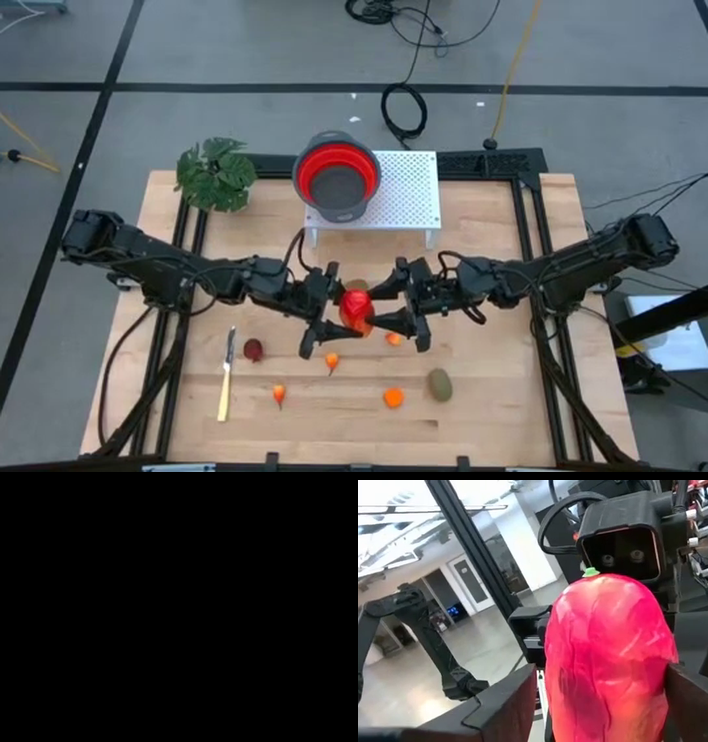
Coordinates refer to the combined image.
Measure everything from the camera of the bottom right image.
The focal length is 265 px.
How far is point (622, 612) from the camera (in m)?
0.099
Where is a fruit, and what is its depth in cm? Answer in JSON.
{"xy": [609, 676], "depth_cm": 9.8}
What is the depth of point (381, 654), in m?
4.944
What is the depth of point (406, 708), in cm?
329.8
